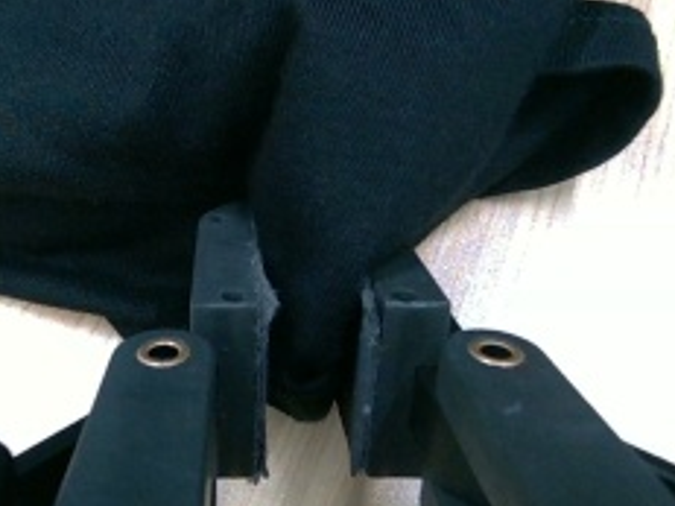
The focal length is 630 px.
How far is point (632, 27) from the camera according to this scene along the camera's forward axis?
101 mm

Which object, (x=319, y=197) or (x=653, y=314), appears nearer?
(x=319, y=197)

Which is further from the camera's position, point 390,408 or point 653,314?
point 653,314

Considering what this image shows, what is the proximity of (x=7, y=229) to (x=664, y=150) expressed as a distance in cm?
11.8

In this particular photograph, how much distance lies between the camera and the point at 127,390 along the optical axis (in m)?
0.06

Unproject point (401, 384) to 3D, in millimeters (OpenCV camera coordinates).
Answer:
(7, 16, 79)

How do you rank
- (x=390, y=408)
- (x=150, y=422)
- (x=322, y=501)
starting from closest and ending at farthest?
(x=150, y=422) < (x=390, y=408) < (x=322, y=501)

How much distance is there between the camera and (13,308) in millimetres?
104

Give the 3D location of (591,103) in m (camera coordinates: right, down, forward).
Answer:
(0.039, -0.023, 0.106)

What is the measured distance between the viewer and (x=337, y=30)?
3.10 inches

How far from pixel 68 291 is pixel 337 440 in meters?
0.05

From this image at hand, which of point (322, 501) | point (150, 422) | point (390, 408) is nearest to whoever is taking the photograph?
point (150, 422)

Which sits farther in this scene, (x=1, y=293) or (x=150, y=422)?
(x=1, y=293)

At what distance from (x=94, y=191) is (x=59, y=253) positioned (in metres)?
0.02

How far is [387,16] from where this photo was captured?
79 millimetres

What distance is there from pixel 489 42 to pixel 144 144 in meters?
0.05

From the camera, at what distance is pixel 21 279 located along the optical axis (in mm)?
100

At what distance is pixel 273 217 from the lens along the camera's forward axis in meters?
0.09

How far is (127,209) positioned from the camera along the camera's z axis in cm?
9.7

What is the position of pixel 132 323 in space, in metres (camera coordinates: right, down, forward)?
(-0.033, 0.011, 0.099)

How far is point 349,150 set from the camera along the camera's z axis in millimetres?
82

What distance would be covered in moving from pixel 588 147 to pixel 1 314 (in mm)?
104

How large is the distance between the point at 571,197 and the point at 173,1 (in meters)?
0.08
